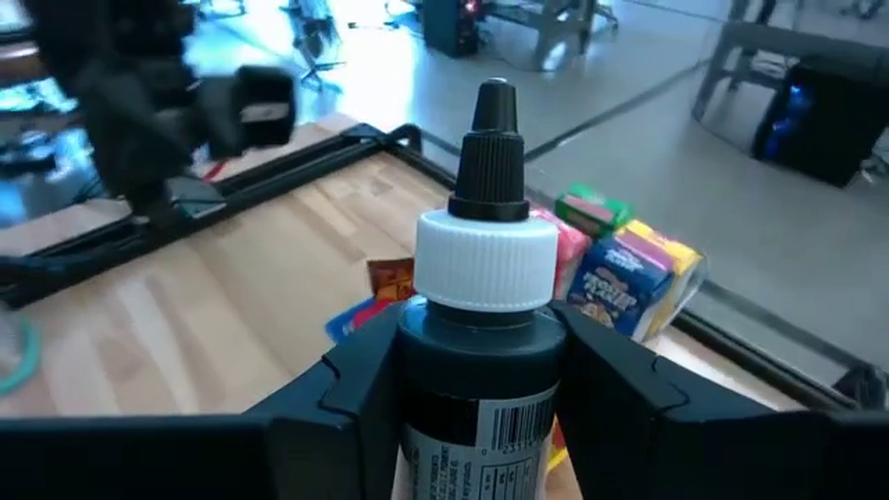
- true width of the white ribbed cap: 16 mm.
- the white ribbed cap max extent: 27 mm.
